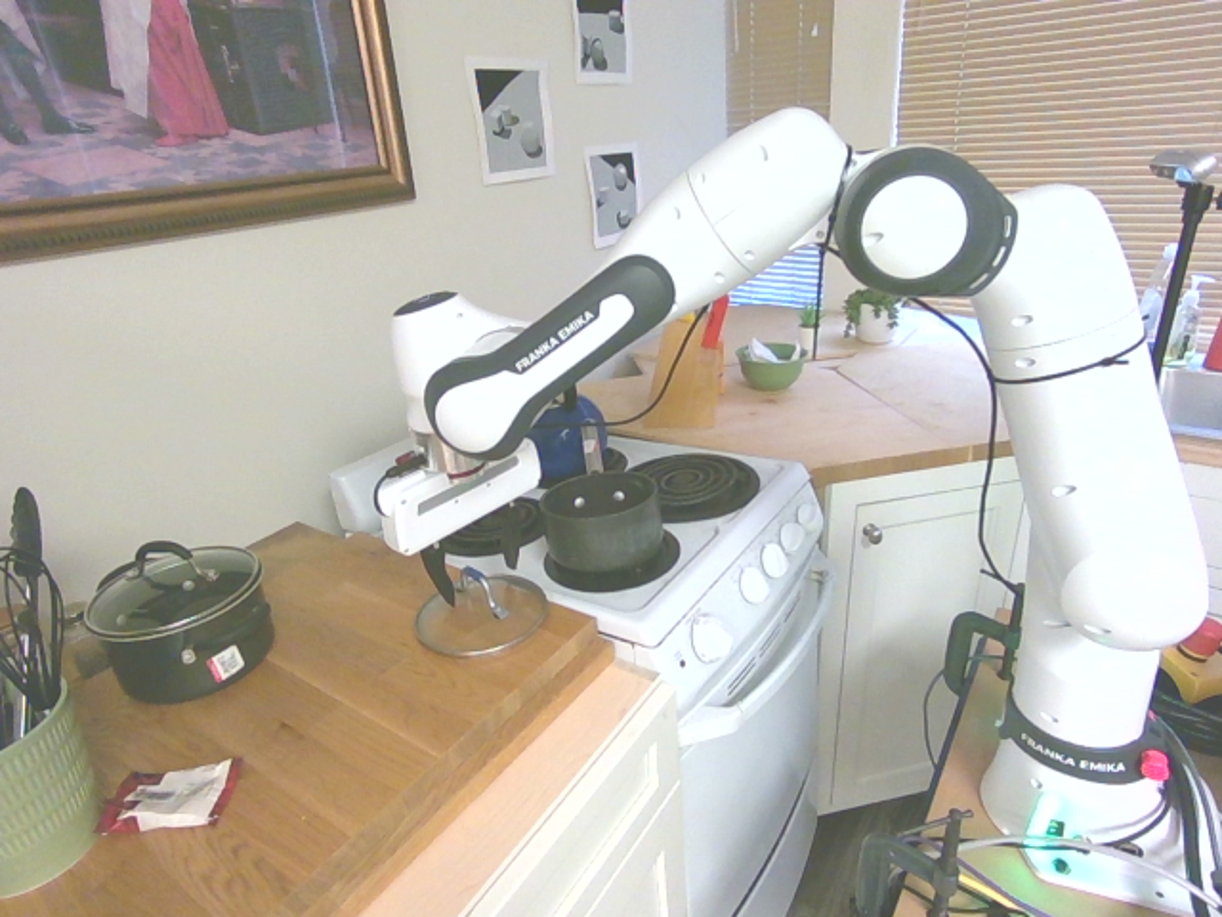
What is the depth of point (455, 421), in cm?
66.9
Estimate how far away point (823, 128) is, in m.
0.582
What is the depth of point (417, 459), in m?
0.808
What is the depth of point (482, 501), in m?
0.867
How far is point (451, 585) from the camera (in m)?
0.876
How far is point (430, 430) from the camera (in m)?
0.786
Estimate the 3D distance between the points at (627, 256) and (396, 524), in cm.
37.5
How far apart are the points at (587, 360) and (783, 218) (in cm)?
19.4
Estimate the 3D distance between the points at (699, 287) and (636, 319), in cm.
6.2
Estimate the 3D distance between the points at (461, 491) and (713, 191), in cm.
42.5
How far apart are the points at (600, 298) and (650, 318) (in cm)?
4.4
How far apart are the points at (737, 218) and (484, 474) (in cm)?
41.4
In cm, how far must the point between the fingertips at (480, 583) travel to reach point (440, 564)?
8.1
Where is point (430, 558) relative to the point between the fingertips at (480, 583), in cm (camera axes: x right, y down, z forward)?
-4.4, -3.9, -6.9
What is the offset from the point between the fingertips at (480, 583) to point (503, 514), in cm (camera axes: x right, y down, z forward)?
3.0, -8.5, -1.7
